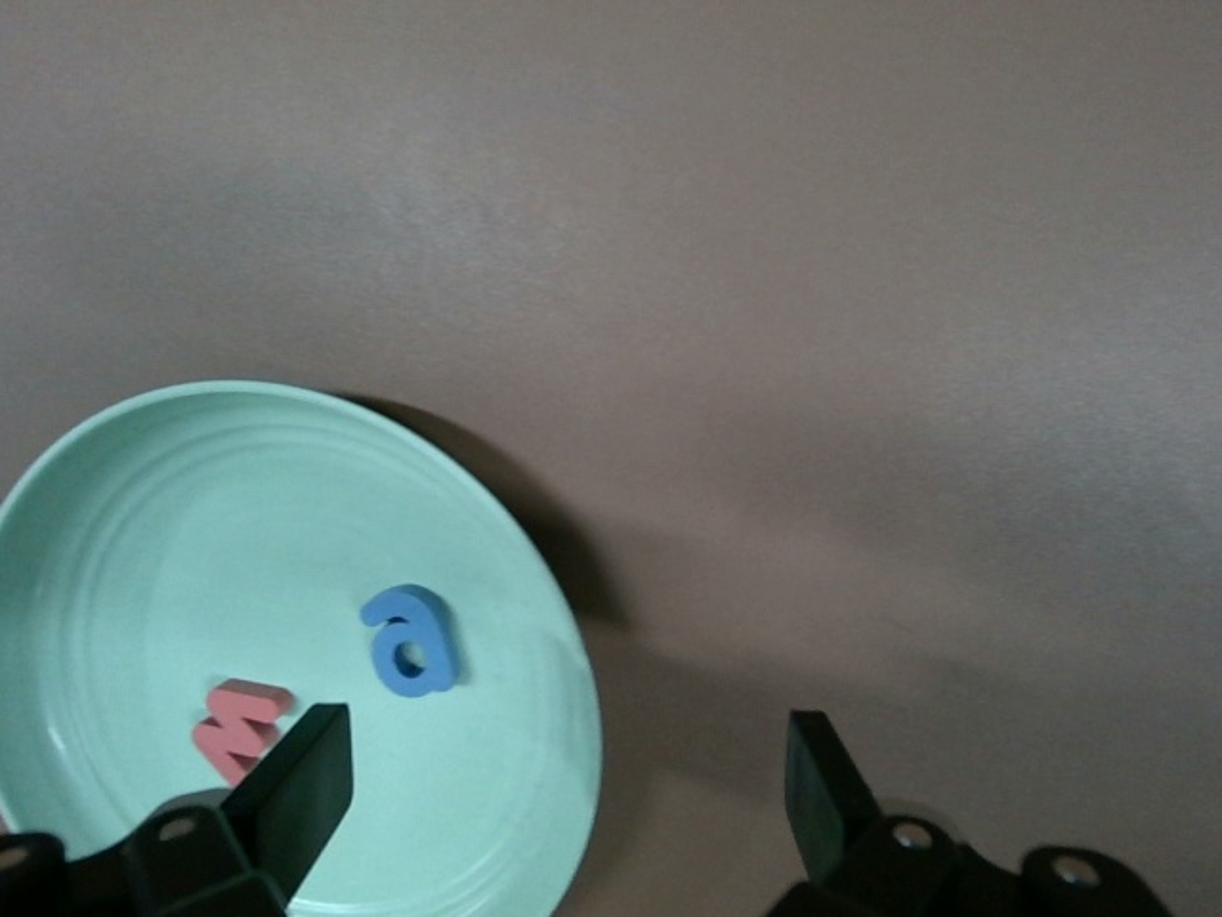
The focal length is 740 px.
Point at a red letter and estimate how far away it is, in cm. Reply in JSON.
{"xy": [241, 723], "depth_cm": 23.4}
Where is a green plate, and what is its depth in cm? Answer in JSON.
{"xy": [153, 516], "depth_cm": 23.4}
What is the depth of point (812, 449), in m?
0.21
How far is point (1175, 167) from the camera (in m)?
0.19
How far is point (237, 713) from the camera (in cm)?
23.4
